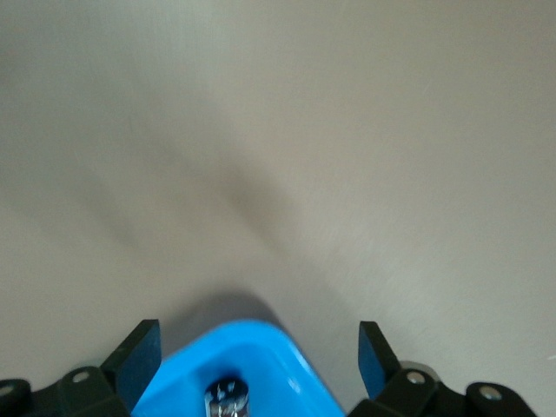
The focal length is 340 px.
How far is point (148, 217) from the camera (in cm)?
22.2
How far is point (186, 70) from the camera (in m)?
0.21
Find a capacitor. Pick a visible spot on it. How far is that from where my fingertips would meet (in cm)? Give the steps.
Where the fingertips would meet: at (259, 339), depth ≈ 16.4 cm
Capacitor: at (225, 398), depth ≈ 21.7 cm
Ahead = object depth - fingertip depth = 21.7 - 16.4 = 5.3 cm
Right of the fingertips ≈ -2.6 cm
Down from the fingertips ≈ 5.9 cm
Straight-line distance = √(ahead² + right² + down²) = √(5.3² + (-2.6)² + 5.9²) = 8.3 cm
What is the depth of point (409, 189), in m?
0.23
